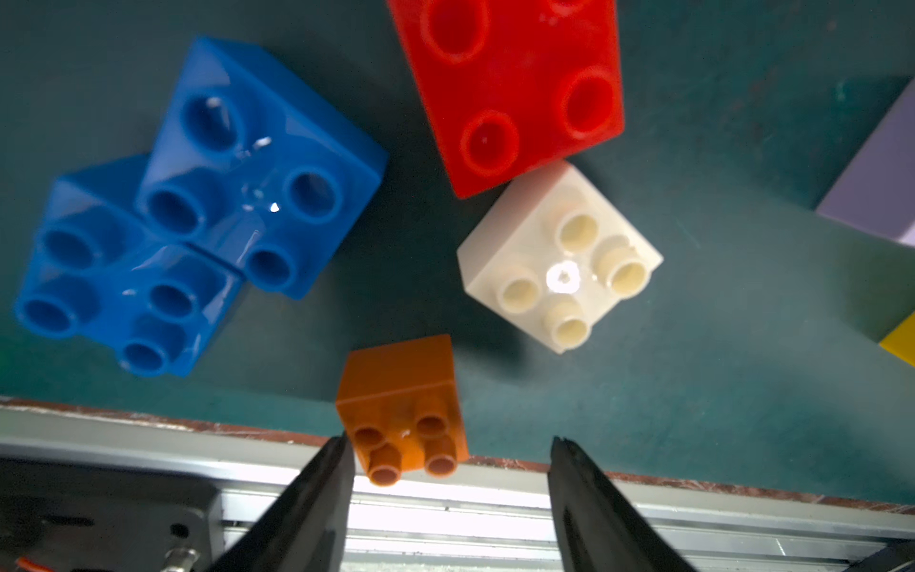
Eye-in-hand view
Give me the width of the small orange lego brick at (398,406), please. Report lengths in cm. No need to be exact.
About 3 centimeters
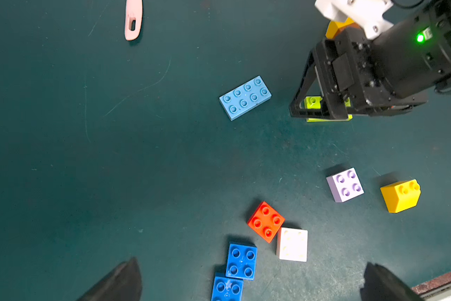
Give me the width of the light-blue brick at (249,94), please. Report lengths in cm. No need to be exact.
About 3 centimeters
